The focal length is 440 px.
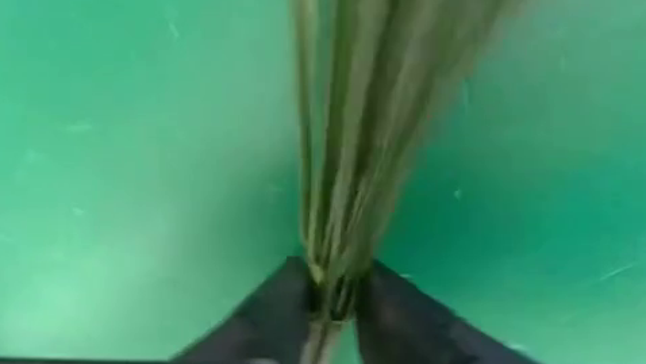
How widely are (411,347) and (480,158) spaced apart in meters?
0.048

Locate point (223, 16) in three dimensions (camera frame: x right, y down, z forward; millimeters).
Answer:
(-23, -38, 102)

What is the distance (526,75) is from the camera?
92 mm

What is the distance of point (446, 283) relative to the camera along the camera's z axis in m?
0.107

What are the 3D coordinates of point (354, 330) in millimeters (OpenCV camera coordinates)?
(7, 36, 105)

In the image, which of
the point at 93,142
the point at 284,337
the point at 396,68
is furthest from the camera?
the point at 93,142

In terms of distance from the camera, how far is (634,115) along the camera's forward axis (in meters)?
0.096

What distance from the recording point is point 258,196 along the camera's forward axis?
0.109m

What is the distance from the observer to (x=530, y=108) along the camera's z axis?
3.74 inches

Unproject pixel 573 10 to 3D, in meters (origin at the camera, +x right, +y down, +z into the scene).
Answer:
(0.048, -0.033, 0.090)

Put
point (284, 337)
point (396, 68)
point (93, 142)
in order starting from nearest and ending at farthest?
point (284, 337)
point (396, 68)
point (93, 142)

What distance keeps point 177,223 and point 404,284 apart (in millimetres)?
61

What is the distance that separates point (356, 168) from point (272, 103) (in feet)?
0.087

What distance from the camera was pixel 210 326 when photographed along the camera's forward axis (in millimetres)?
117

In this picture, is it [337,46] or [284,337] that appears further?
[337,46]

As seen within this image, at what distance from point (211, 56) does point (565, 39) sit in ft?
0.248

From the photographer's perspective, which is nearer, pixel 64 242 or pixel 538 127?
pixel 538 127

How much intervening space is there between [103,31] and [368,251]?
0.276ft

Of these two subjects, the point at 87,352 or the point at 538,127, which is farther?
the point at 87,352

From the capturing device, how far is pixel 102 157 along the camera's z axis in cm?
11.2

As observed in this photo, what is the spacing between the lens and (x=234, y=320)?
0.069 m

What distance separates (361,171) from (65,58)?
0.267 feet

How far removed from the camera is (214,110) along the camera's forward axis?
10.6cm
